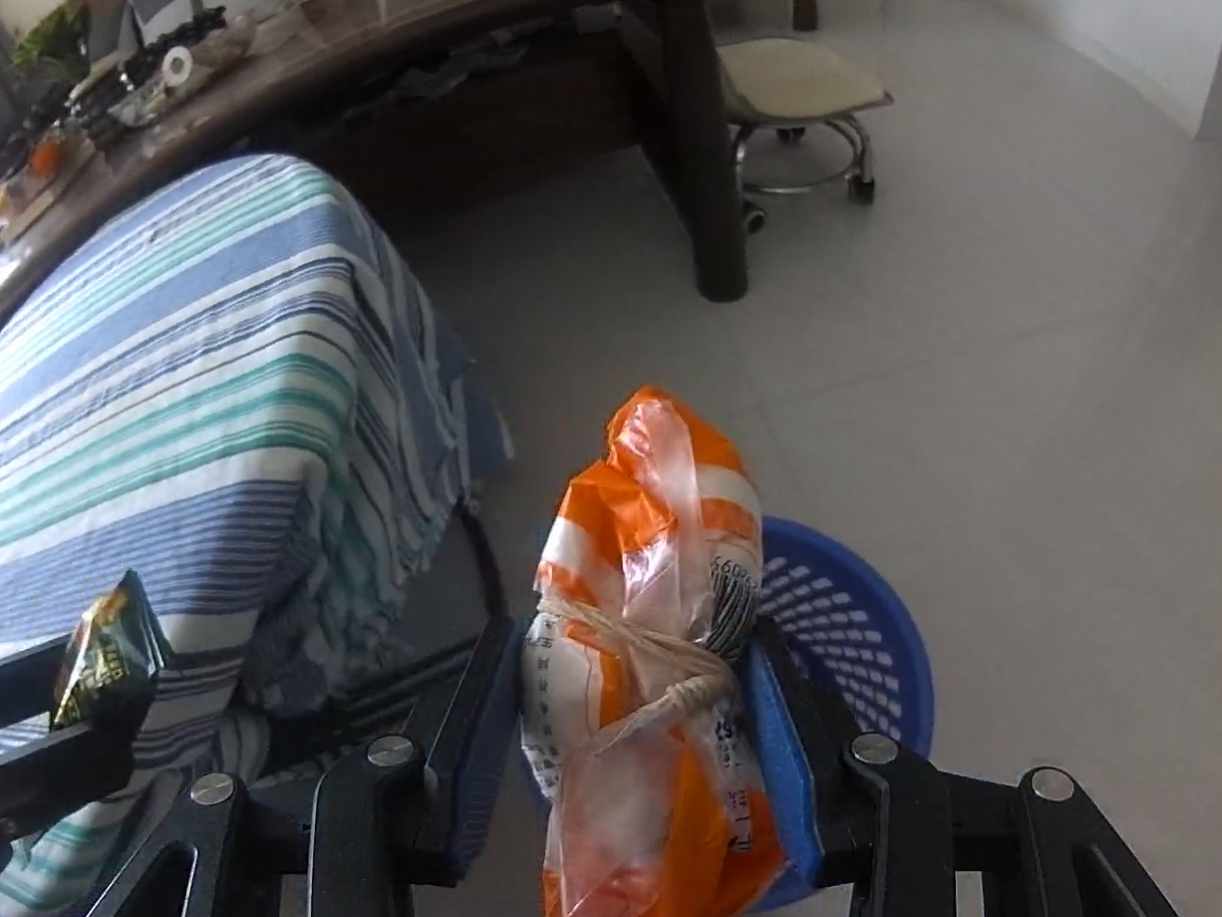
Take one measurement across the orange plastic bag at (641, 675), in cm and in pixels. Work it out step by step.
Physical span ≈ 3.7 cm
Endpoints: (523, 684), (728, 670)
Span in the image = √((728 − 523)² + (684 − 670)²) = 205 px
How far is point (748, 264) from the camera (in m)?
0.862
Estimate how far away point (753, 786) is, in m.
0.099
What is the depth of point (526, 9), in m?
0.447
